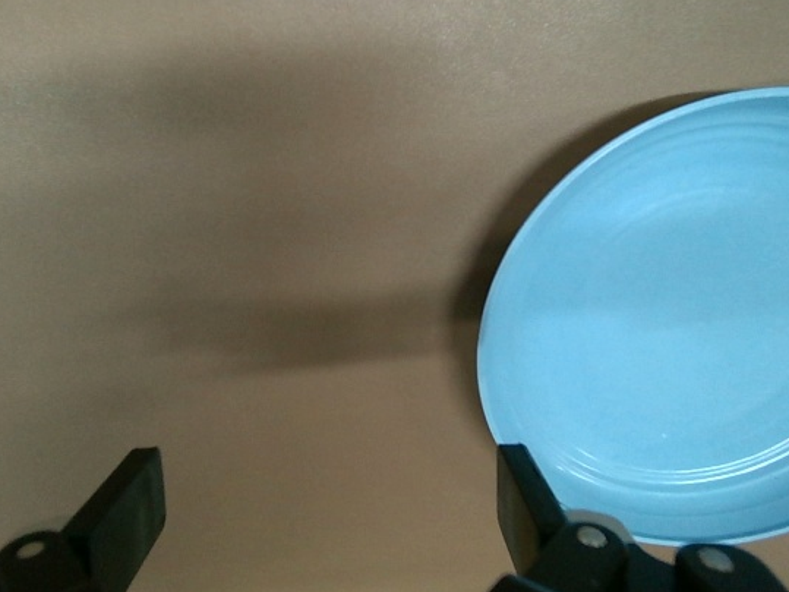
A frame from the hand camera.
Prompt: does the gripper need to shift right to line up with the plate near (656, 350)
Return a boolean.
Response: true

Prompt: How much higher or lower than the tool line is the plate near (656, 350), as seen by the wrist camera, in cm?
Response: 0.6 up

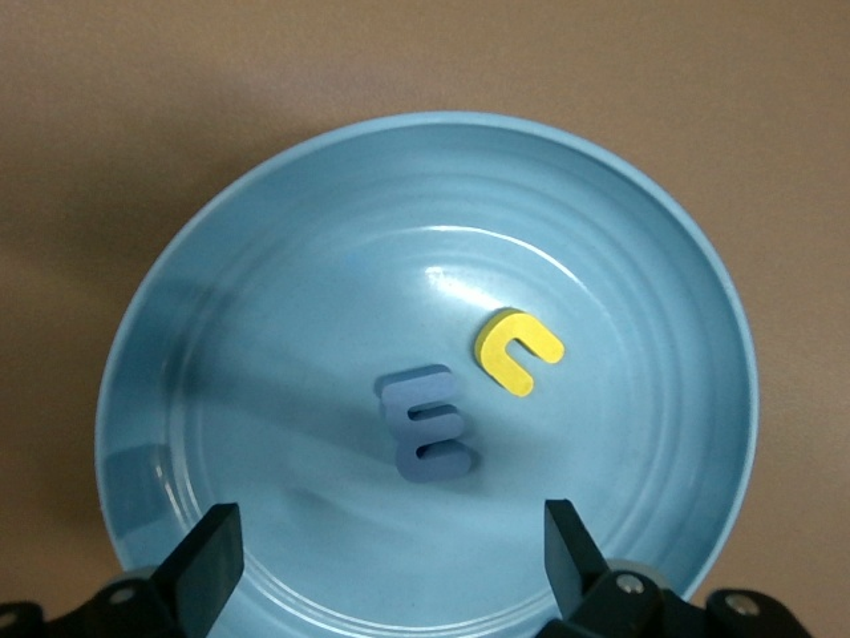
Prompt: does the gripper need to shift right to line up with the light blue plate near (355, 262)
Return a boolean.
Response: false

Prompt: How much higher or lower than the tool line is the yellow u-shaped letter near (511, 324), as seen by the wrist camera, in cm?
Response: 5.9 up

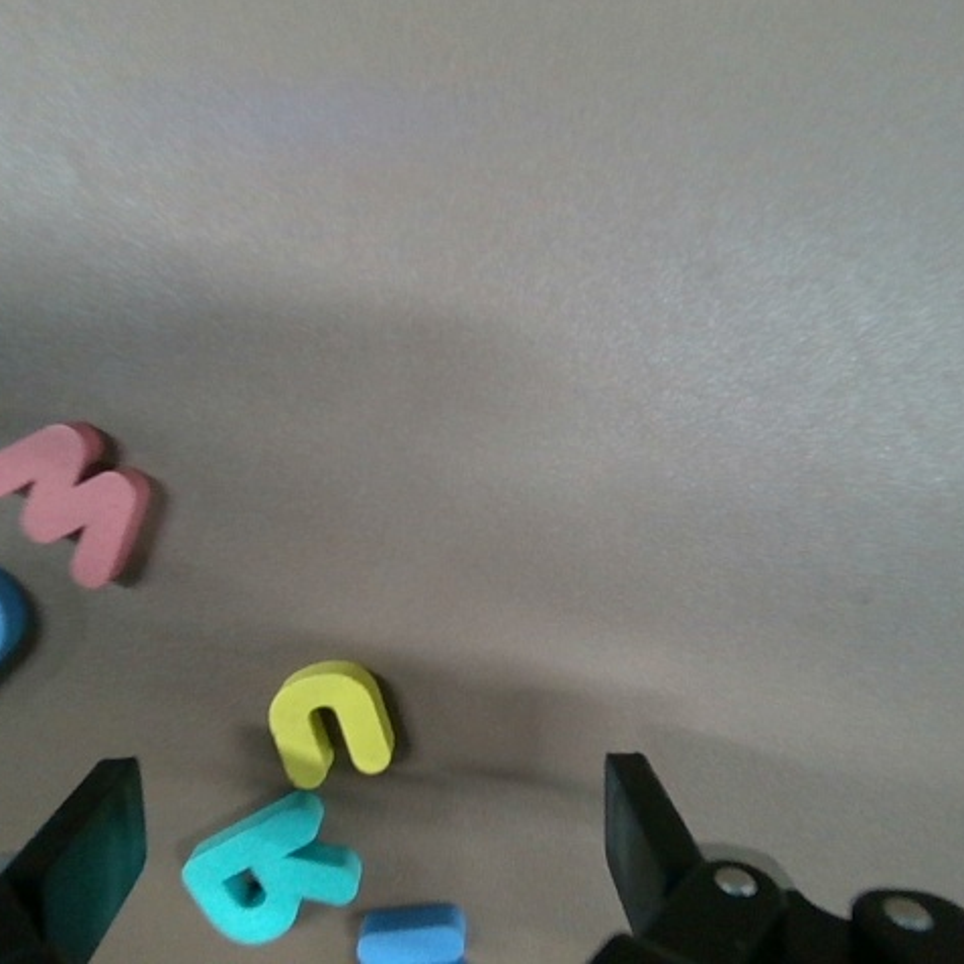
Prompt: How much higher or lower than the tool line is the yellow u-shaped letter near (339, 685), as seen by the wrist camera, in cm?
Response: 1.7 up

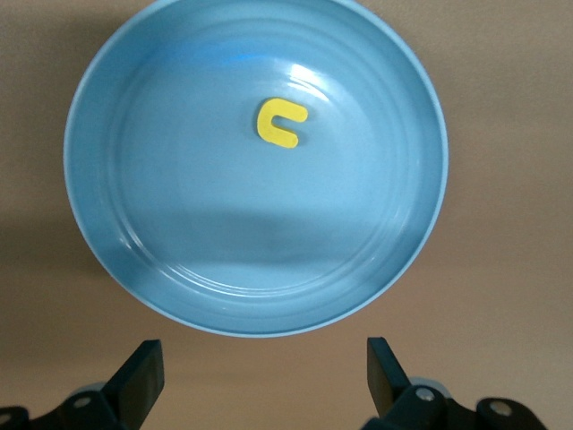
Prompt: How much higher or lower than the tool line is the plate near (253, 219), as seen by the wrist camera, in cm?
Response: 5.2 up

